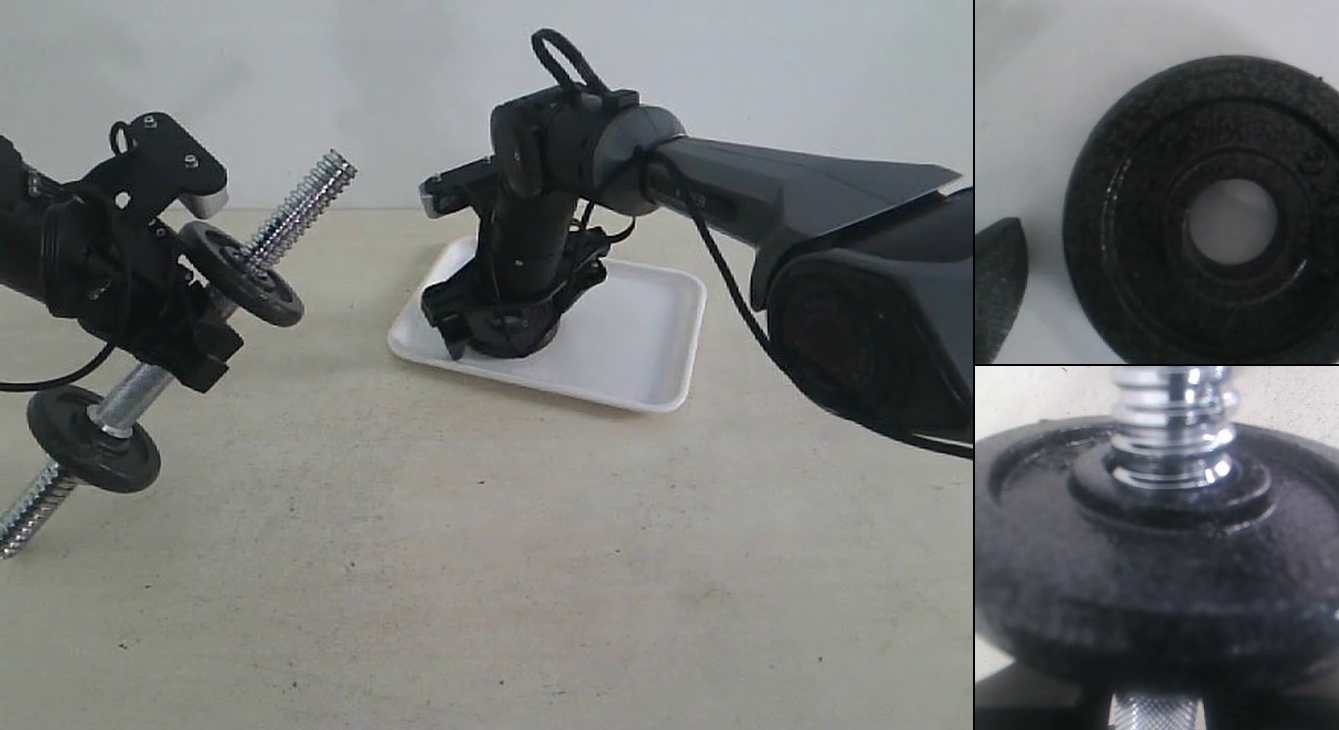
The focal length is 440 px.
the white tray located at (1067, 42) relative to the jaws, all three axes please
Report lengths in mm.
Answer:
Left 44 millimeters, up 50 millimeters, forward 32 millimeters.
To center the black plate located at (1138, 203) on the gripper's axis, what sideways and vertical motion is required? Report lengths in mm.
Answer:
Left 20 millimeters, up 15 millimeters.
